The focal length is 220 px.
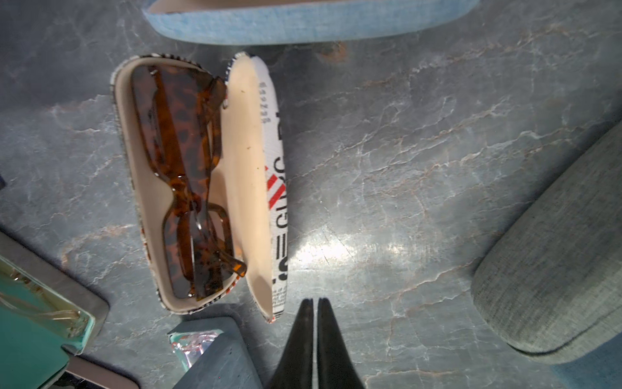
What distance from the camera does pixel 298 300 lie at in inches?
7.75

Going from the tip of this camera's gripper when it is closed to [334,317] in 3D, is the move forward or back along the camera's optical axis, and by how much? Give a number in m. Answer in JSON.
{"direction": "back", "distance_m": 0.018}

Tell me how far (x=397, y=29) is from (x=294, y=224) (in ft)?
0.437

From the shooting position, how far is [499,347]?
0.187m

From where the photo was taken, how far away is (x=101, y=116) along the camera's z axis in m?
0.171

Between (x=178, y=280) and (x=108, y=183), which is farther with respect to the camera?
(x=108, y=183)

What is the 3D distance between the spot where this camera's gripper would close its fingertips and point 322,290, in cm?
10.2

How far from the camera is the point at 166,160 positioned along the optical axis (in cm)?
12.9

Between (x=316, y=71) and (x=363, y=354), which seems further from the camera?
(x=363, y=354)

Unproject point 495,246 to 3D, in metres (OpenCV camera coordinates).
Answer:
(0.132, 0.038, 0.157)

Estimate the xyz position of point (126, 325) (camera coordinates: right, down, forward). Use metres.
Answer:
(-0.199, 0.137, 0.234)

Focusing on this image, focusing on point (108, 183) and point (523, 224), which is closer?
point (523, 224)

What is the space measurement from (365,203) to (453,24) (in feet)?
0.381

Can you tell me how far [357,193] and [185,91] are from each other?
12.7 centimetres

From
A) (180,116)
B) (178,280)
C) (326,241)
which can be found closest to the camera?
(180,116)

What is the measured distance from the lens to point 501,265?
0.143 meters

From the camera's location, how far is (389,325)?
0.193 m

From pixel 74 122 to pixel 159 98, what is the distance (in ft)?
0.395

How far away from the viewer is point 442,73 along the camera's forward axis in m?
0.137

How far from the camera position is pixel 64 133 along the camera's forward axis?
0.179 m

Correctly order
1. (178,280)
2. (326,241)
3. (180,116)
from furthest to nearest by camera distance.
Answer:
(326,241)
(178,280)
(180,116)

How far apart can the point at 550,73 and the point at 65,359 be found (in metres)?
0.465

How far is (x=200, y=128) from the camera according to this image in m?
0.132

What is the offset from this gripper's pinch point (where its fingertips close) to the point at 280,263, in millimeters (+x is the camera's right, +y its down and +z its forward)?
(-19, -10, 33)

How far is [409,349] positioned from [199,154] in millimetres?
231

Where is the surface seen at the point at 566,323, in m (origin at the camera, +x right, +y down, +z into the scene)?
(0.128, 0.063, 0.110)

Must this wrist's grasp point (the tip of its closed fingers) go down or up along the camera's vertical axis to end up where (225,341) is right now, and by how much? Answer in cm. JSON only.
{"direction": "down", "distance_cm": 6.8}
